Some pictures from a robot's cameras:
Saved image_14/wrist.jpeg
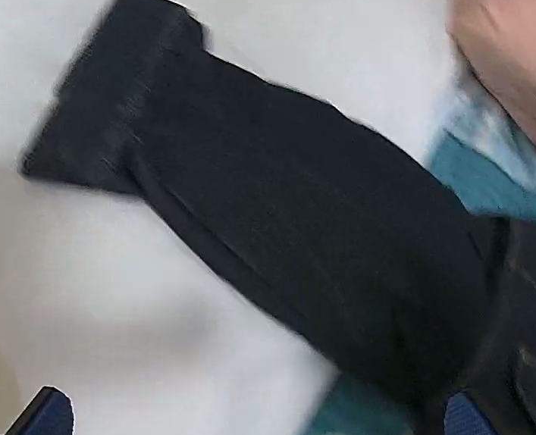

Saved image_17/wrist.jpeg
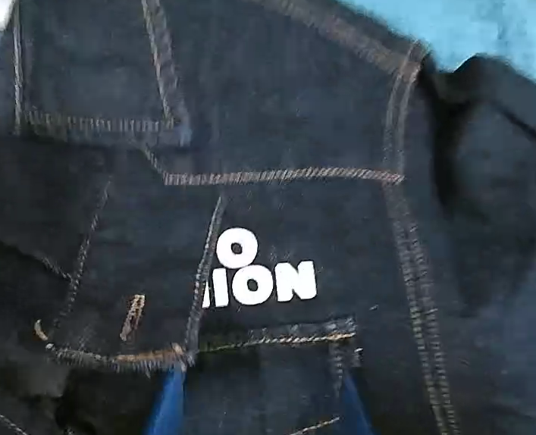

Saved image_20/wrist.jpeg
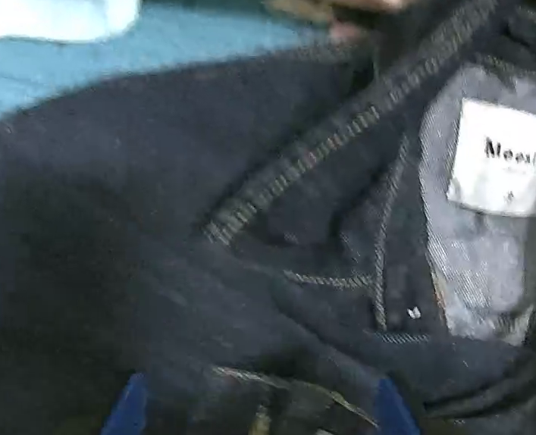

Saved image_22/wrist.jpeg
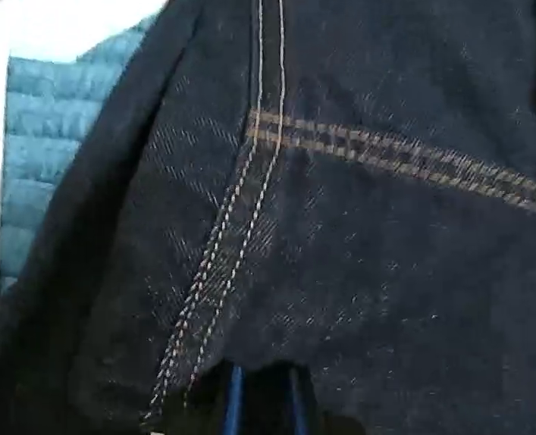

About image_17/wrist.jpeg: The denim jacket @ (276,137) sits 18.8 cm from the camera.
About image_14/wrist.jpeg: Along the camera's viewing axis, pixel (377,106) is 31.6 cm out.
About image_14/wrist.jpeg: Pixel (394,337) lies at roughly 28.0 cm from the camera.
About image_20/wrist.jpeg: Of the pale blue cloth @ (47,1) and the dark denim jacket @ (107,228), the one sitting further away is the pale blue cloth.
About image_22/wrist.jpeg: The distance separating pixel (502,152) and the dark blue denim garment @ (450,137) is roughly 2.1 cm.
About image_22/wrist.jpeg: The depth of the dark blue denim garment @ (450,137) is 14.3 cm.
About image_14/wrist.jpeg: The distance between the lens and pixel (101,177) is 22.6 cm.
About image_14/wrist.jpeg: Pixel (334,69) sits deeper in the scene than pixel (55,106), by 7.6 cm.
